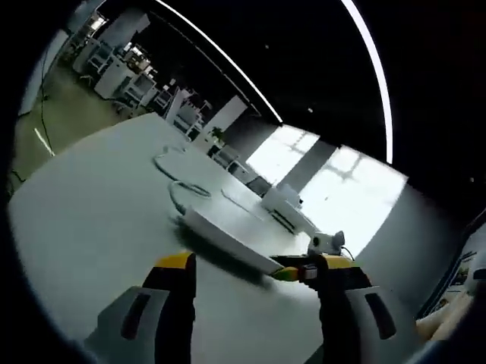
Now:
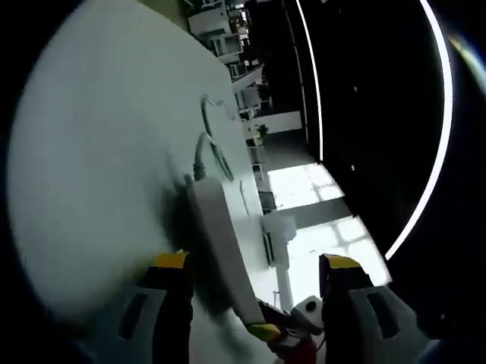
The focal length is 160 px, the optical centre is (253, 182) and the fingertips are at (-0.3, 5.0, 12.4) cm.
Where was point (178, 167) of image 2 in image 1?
[169, 211]
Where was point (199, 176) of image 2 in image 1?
[183, 212]
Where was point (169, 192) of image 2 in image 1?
[173, 227]
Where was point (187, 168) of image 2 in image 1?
[174, 211]
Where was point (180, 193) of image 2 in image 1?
[181, 226]
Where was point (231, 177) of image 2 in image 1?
[209, 195]
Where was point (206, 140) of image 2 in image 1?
[174, 186]
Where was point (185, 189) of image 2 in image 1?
[183, 222]
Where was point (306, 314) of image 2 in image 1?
[315, 248]
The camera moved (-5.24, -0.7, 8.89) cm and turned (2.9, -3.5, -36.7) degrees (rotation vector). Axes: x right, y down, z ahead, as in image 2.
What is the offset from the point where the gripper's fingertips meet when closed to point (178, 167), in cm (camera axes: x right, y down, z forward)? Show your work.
Same point in image 1: (169, 211)
Lens distortion: too large to triangulate
Depth by eye ≈ 15.6 cm
Right of the camera ≈ -7.9 cm
Down from the camera ≈ -1.5 cm
Offset = (right, down, depth) - fingertips = (-7.9, -1.5, 15.6) - (-0.3, 5.0, 12.4) = (-7.6, -6.5, 3.2) cm
Between the fingers? no
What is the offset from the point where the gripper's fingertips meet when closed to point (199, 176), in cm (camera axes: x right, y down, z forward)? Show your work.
Same point in image 1: (183, 212)
Lens distortion: too large to triangulate
Depth by eye ≈ 15.2 cm
Right of the camera ≈ -5.4 cm
Down from the camera ≈ -0.6 cm
Offset = (right, down, depth) - fingertips = (-5.4, -0.6, 15.2) - (-0.3, 5.0, 12.4) = (-5.1, -5.6, 2.8) cm
Between the fingers? no
